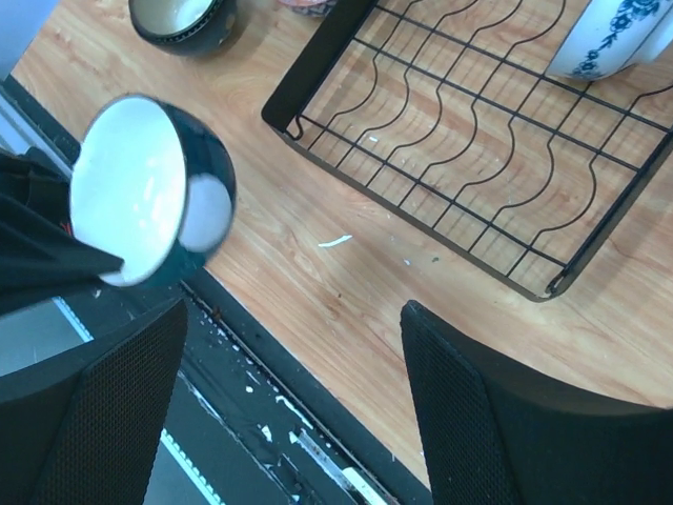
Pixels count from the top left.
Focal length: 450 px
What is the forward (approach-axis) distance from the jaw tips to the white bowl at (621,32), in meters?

approximately 0.215 m

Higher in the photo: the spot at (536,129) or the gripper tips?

the spot at (536,129)

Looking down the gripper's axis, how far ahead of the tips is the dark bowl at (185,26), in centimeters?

approximately 38.8 cm

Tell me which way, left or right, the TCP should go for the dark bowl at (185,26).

left

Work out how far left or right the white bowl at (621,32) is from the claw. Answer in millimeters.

right: 207 mm

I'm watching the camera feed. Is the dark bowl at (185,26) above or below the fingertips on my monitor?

above

